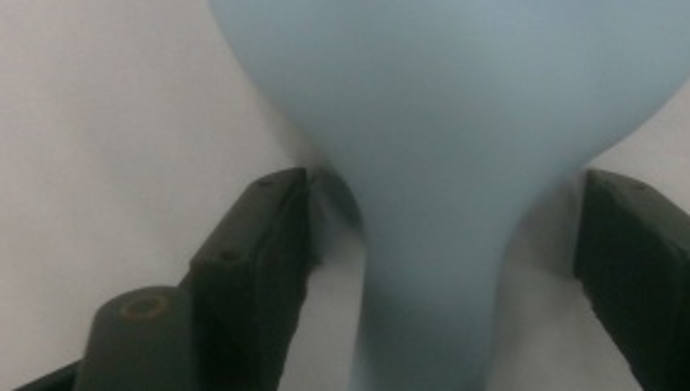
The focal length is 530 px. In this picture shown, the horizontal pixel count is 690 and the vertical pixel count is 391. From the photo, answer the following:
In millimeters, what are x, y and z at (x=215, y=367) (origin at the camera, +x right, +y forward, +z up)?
(-16, 67, -21)

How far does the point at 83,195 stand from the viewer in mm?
116

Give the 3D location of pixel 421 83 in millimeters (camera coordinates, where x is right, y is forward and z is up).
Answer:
(11, 74, 16)

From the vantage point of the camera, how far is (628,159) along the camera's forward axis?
10.3 cm

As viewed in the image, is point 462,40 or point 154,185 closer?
point 462,40

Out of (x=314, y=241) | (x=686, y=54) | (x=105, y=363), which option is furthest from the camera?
(x=314, y=241)

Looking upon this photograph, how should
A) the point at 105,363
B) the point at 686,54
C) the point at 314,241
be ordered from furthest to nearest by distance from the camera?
1. the point at 314,241
2. the point at 686,54
3. the point at 105,363

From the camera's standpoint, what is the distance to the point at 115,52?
107 mm

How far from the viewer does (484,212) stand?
0.261 feet

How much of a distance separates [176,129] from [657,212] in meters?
0.089

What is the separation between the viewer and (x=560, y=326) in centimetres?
11.3

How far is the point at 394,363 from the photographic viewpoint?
8.9cm

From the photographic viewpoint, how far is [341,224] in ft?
0.319

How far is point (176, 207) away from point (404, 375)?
58 millimetres

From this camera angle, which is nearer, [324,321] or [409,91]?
[409,91]

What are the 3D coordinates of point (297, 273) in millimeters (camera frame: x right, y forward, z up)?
(-7, 87, -12)

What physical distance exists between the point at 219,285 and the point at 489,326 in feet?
0.156

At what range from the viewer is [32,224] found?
119 mm

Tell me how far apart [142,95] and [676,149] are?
0.358ft

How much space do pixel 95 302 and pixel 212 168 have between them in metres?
0.041

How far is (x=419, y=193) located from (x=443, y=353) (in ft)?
0.092

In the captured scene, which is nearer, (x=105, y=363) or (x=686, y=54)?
(x=105, y=363)

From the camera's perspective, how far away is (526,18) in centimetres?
7.0
